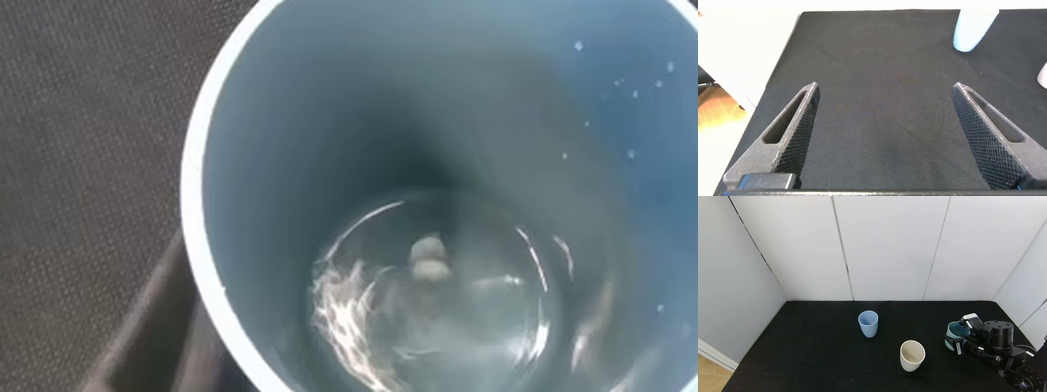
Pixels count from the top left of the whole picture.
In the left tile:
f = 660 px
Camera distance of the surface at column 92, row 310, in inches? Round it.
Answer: I'd estimate 22in.
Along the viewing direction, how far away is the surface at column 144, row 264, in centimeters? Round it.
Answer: Around 57cm.
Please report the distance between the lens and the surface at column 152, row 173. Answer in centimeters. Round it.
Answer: Estimated at 60cm.
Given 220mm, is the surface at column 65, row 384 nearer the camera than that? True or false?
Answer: false
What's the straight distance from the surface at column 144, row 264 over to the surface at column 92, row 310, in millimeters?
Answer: ~56mm
